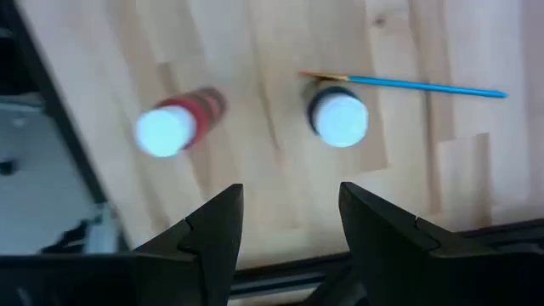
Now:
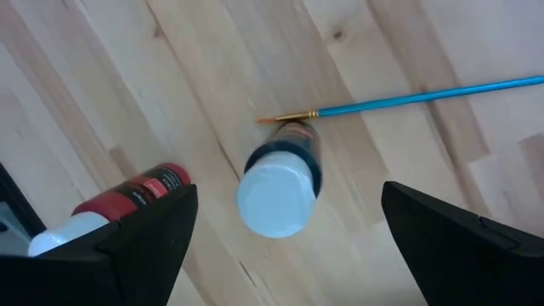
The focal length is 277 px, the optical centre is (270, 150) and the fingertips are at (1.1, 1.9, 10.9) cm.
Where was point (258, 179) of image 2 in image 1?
[336, 107]
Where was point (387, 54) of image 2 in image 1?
[409, 47]
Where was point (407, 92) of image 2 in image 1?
[415, 79]
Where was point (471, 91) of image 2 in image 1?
[456, 91]
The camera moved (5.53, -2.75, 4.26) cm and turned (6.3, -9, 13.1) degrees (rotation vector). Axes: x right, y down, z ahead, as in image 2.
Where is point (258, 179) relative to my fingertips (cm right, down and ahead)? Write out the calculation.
Same point in image 1: (336, 107)
Lens distortion: small
Without the rotation = (336, 107) rotated by (-6.3, 9, -13.1) degrees = (374, 117)
Shift in x = 374 - 258 = 116 px
Pixels from centre = 374 - 270 = 104 px
Depth = (focal length * move right - pixels from centre * move ahead) / shift = (277 * 5.53 - 104 * 4.26) / 116 = (1531.81 - 443.04) / 116 = 1088.77 / 116 = 9.4 cm
Right of the camera = (x - centre x) * depth / focal length = (258 - 270) * 9.4 / 277 = -0.4 cm
Down from the camera = (y - centre y) * depth / focal length = (179 - 150) * 9.4 / 277 = 1.0 cm
Offset = (right, down, depth) - fingertips = (-0.4, 1.0, 9.4) - (1.1, 1.9, 10.9) = (-1.5, -0.9, -1.5) cm
Between the fingers? maybe
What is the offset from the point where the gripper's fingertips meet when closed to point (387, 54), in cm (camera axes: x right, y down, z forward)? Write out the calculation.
Same point in image 1: (409, 47)
Lens distortion: small
Without the rotation = (409, 47) rotated by (-6.3, 9, -13.1) degrees = (435, 38)
Shift in x = 435 - 387 = 48 px
Pixels from centre = 435 - 270 = 165 px
Depth = (focal length * move right - pixels from centre * move ahead) / shift = (277 * 5.53 - 165 * 4.26) / 48 = (1531.81 - 702.9) / 48 = 828.91 / 48 = 17.3 cm
Right of the camera = (x - centre x) * depth / focal length = (387 - 270) * 17.3 / 277 = 7.3 cm
Down from the camera = (y - centre y) * depth / focal length = (54 - 150) * 17.3 / 277 = -6.0 cm
Offset = (right, down, depth) - fingertips = (7.3, -6.0, 17.3) - (1.1, 1.9, 10.9) = (6.2, -7.9, 6.4) cm
Between the fingers? no
